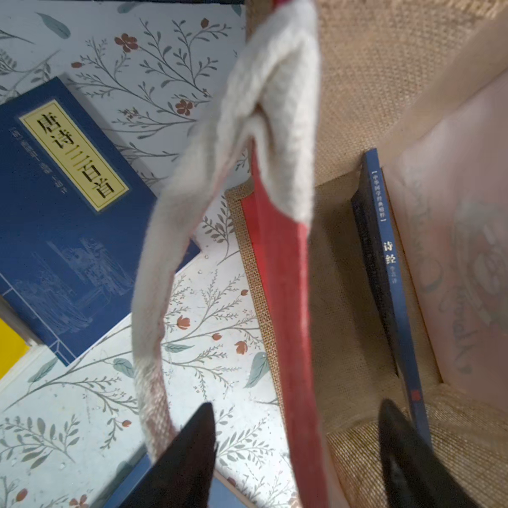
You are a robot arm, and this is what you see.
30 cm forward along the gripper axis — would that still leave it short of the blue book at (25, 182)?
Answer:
No.
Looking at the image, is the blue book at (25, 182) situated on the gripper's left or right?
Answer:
Left.
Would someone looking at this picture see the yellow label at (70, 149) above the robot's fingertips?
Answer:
Yes.
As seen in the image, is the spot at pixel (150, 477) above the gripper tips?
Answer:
No.
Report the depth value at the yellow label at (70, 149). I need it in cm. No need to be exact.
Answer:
About 24 cm.
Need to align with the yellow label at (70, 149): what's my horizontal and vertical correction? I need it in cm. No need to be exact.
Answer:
19 cm to the left; 5 cm up.
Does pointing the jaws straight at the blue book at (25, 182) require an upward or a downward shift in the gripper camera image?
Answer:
Up.
